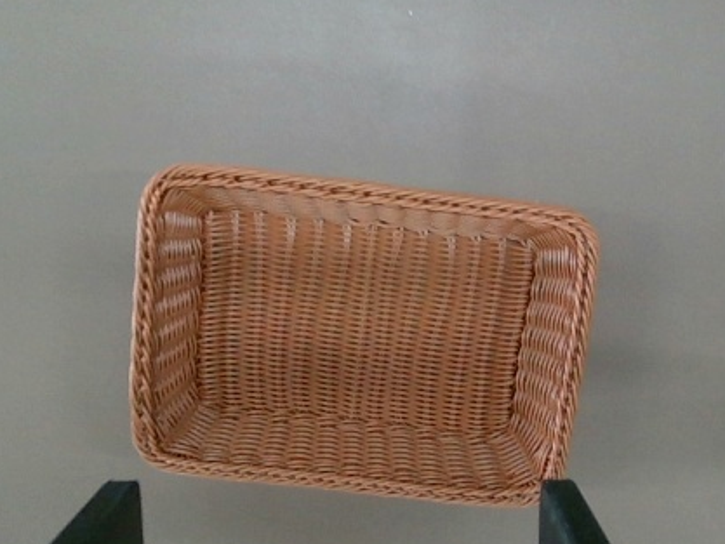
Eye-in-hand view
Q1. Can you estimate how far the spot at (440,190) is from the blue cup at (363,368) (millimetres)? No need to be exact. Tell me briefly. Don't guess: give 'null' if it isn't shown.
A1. null

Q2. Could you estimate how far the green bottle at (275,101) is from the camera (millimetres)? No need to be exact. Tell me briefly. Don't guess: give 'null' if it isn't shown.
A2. null

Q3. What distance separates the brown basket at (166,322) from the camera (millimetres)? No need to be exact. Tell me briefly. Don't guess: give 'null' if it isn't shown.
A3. Roughly 538 mm from the viewpoint.

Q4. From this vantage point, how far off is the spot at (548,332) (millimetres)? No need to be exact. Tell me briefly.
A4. Depth: 542 mm.

